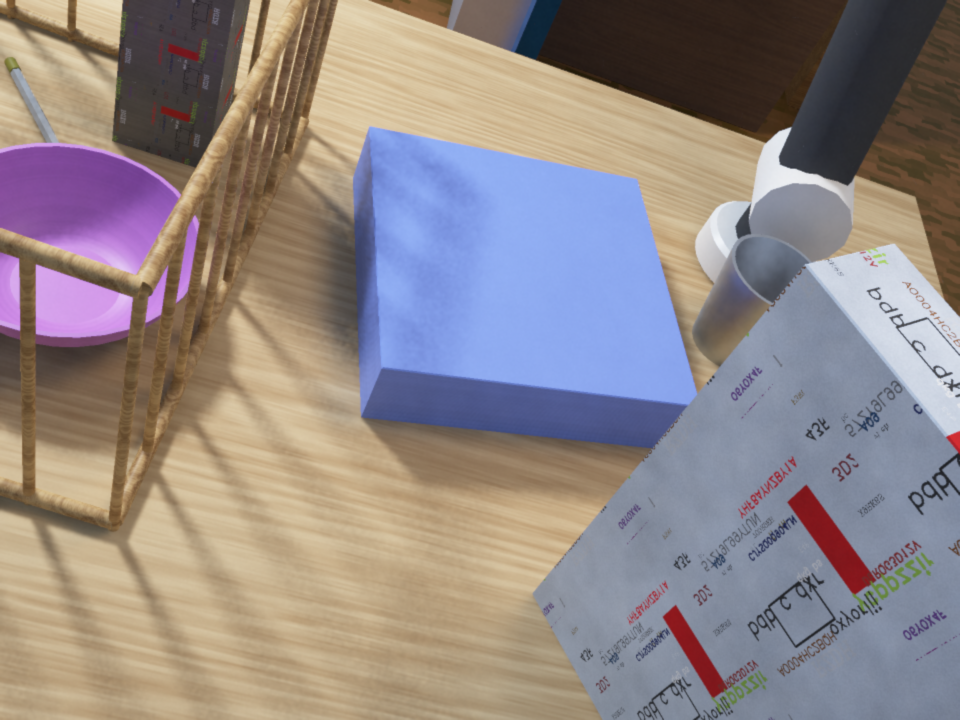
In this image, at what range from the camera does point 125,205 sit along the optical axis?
0.677m

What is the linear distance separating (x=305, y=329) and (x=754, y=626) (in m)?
0.362

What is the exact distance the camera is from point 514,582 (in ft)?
2.058

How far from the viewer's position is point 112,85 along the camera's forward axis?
0.779 meters

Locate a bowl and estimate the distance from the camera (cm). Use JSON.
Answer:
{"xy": [88, 223], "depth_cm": 67.6}

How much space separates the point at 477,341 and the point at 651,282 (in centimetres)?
16.6

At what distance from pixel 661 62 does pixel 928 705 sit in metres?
1.934

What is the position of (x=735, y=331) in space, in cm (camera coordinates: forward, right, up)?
(77.3, 19.4, 2.2)

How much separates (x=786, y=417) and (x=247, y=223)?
42.0cm

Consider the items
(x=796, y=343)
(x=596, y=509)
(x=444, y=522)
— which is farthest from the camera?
(x=596, y=509)

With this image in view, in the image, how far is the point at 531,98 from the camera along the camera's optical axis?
3.117 feet

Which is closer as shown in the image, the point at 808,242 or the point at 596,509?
the point at 596,509

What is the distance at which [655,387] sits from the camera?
69.2 cm

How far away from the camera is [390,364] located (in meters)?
0.628

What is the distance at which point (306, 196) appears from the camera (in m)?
0.774

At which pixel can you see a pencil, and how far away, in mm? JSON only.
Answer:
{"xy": [30, 100], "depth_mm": 730}

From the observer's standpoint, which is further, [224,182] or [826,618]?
[224,182]

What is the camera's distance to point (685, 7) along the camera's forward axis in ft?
6.771

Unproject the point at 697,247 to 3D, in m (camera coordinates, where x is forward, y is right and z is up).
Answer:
(0.882, 0.188, 0.097)
